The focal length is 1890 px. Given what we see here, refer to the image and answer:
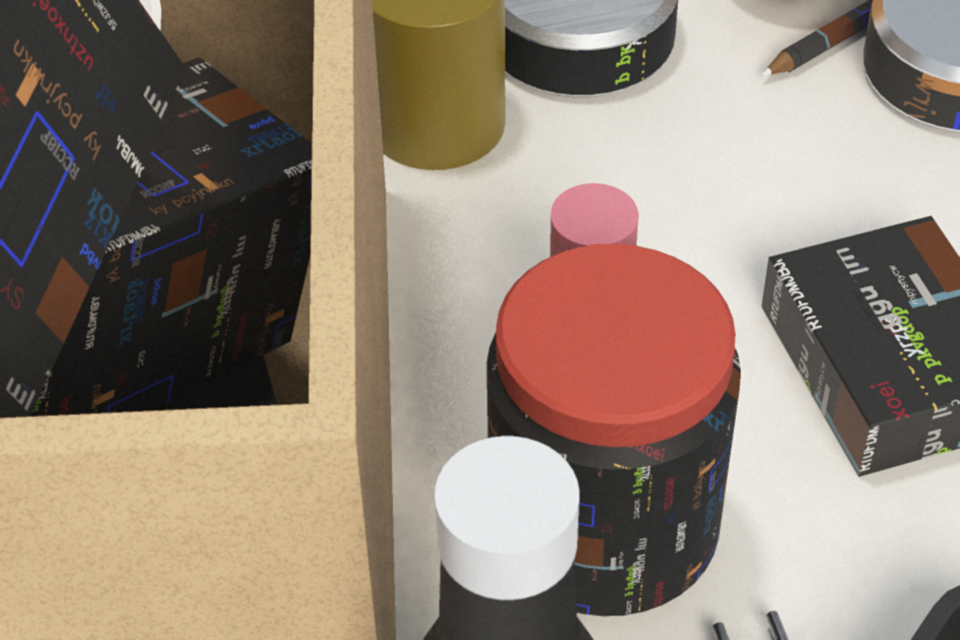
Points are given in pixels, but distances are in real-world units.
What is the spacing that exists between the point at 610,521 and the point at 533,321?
6.8cm

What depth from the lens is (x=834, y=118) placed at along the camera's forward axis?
80.4cm

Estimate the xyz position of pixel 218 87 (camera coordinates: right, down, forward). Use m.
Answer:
(-0.087, -0.078, 0.630)

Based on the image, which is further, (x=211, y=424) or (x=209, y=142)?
(x=209, y=142)

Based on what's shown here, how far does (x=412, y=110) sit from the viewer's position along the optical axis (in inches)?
30.03

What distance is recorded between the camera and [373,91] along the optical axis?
67.0 cm

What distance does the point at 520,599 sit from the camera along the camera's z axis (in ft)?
1.300

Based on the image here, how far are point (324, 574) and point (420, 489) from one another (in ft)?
0.734

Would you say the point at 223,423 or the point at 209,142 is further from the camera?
the point at 209,142

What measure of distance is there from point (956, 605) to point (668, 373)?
0.123 m

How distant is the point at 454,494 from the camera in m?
0.392

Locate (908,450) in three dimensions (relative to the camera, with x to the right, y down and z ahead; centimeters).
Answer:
(15.4, 4.7, 67.5)

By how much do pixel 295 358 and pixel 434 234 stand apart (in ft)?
0.279

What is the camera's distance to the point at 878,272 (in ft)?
2.311

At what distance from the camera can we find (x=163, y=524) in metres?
0.437

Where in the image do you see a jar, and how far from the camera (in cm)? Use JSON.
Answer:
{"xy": [624, 411], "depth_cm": 56.2}

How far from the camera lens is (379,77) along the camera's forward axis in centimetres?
76.0

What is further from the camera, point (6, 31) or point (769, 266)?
point (769, 266)
